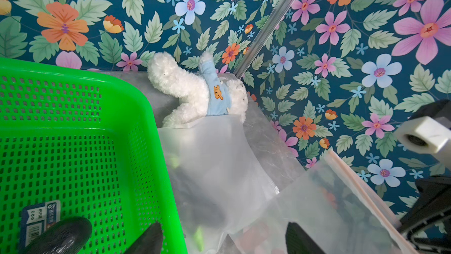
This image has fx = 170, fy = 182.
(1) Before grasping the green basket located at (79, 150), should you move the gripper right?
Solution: No
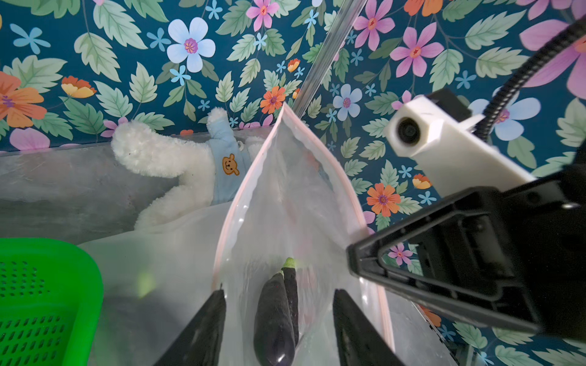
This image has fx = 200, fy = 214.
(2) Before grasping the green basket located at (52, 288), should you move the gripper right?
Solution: No
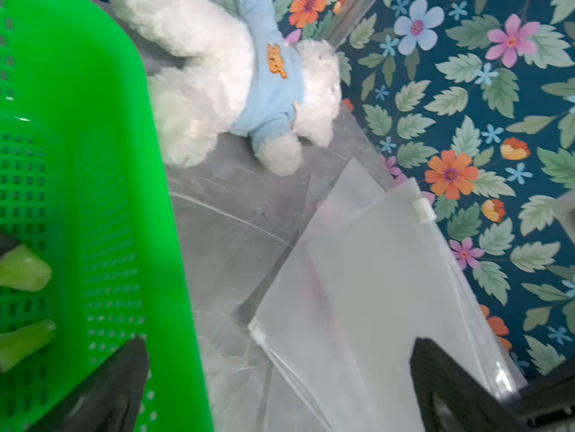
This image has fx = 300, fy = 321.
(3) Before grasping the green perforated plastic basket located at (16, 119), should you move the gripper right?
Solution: No
